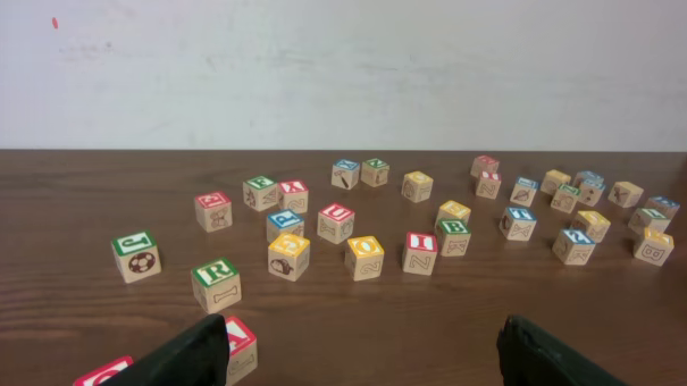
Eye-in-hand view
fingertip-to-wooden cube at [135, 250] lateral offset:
left by 7.7 in
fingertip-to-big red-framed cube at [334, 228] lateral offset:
left by 1.2 in
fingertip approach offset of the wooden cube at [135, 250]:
7.7 in
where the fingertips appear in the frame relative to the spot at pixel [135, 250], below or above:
below
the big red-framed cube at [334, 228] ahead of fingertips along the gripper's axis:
10.9 in
